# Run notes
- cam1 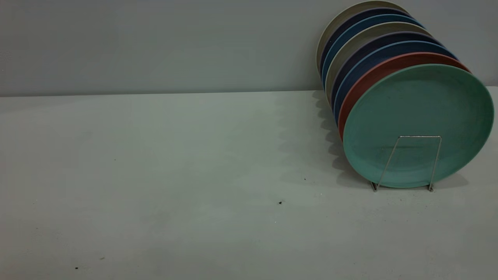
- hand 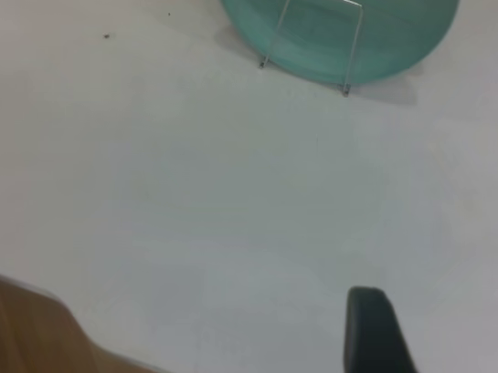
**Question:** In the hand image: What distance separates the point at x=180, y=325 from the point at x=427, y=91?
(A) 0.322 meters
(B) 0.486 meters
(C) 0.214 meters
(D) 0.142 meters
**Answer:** A

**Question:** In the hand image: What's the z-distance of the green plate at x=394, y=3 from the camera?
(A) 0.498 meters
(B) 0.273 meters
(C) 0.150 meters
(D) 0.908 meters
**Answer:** A

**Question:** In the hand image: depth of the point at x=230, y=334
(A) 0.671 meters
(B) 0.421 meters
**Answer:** B

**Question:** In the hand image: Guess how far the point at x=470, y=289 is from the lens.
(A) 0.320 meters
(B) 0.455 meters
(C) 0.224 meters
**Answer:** B

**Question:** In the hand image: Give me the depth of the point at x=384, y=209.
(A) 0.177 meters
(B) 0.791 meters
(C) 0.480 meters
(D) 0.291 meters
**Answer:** C

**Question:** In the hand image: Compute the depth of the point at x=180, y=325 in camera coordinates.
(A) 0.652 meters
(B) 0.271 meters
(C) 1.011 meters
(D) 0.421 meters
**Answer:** D

